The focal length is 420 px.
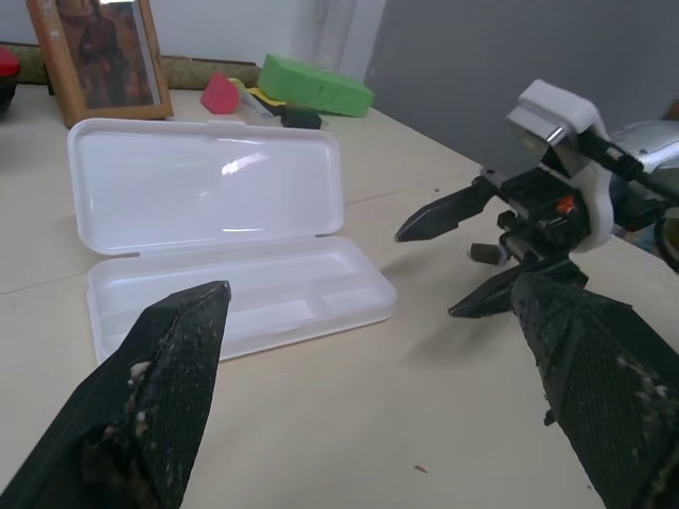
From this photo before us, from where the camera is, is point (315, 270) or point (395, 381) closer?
point (395, 381)

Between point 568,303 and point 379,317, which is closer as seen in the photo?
point 568,303

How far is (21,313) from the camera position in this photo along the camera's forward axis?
250 millimetres

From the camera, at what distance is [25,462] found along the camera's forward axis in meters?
0.05

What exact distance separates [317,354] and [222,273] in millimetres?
101

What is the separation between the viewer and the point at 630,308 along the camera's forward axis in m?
0.07

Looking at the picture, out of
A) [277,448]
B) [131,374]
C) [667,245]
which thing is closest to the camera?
[131,374]

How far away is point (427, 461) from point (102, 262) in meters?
0.24

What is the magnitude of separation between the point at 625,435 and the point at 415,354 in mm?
227

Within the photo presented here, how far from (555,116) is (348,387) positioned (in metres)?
0.19

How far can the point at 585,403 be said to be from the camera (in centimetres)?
7.4

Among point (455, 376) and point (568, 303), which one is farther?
point (455, 376)

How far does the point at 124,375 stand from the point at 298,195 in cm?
31.7

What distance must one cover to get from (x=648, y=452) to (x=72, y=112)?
558 millimetres

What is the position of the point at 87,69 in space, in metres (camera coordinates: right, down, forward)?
(-0.285, -0.212, 0.467)

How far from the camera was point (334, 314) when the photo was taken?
0.27 meters

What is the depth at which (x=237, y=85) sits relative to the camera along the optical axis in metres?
0.64

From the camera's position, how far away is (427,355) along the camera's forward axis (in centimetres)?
29.2

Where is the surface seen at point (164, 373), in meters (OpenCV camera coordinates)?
(-0.027, 0.018, 0.065)

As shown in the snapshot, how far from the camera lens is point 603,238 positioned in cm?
26.5

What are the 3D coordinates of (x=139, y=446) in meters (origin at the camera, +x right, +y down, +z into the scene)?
(-0.028, 0.026, 0.057)

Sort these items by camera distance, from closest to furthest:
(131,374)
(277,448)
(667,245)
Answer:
(131,374) < (277,448) < (667,245)

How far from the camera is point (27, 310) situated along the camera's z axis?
252 millimetres
